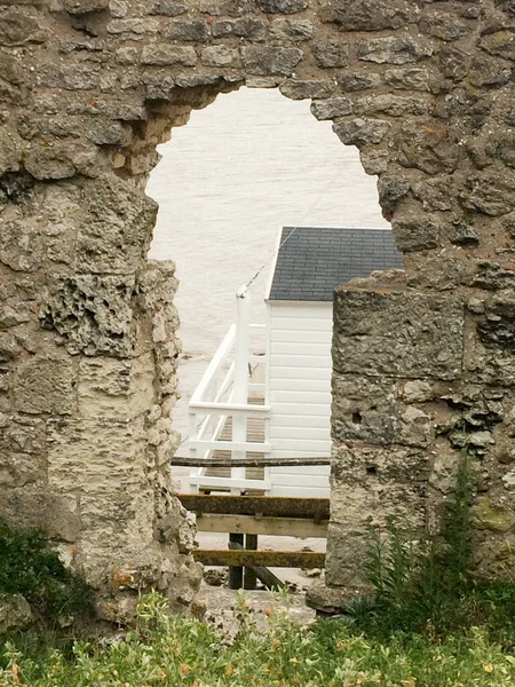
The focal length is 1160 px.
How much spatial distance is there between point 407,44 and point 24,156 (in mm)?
1963

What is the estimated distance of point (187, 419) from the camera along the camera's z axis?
16.7m

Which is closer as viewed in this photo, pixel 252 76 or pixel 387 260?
pixel 252 76

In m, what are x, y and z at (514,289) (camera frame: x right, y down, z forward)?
(1.24, -0.26, 5.57)

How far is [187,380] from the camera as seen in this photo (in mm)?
18141

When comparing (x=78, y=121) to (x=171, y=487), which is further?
(x=171, y=487)

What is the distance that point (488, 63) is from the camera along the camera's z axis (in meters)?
5.45

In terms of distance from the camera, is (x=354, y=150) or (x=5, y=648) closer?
(x=5, y=648)

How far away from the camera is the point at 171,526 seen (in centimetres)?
655

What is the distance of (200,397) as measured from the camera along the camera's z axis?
12.4 m

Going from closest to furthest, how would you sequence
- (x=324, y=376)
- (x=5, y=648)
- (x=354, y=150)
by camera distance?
(x=5, y=648) < (x=324, y=376) < (x=354, y=150)

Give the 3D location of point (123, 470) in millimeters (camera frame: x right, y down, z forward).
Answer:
(-697, 656, 5996)

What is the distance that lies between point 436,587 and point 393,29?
2684mm

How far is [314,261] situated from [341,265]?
0.39m

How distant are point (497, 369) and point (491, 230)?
0.67 m

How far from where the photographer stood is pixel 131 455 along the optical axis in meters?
5.99

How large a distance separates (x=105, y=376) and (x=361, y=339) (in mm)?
1317

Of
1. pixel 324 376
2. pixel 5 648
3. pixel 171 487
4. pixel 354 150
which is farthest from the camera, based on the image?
pixel 354 150

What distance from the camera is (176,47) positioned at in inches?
221

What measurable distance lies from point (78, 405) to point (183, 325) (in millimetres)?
14300

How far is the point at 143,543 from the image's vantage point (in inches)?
241

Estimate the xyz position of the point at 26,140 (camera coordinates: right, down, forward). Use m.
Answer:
(-1.15, -1.02, 5.79)

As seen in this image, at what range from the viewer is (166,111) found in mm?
5840
